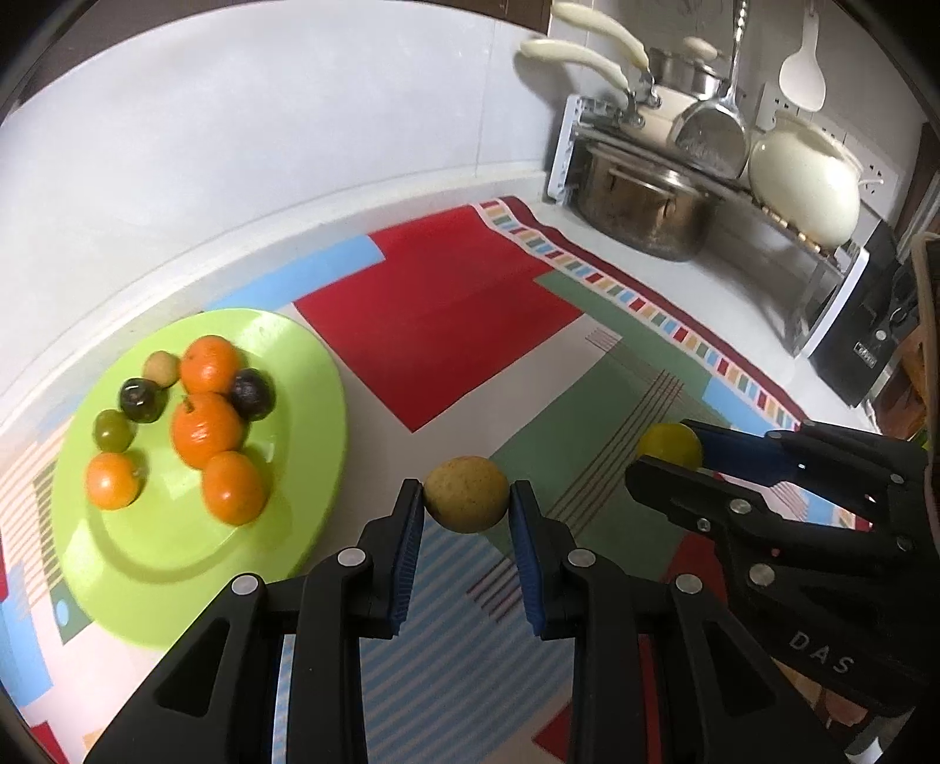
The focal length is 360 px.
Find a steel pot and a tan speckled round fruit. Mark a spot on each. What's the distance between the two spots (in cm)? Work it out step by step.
Steel pot: at (634, 200), depth ≈ 33.6 cm
Tan speckled round fruit: at (465, 492), depth ≈ 11.0 cm
Offset across the image ≈ 32.2 cm
Depth offset = 33.6 − 11.0 = 22.6 cm
Distance = √(offset across the image² + depth offset²) = √(32.2² + 22.6²) = 39.3 cm
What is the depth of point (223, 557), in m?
0.123
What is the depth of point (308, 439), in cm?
16.0
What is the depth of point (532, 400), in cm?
21.0
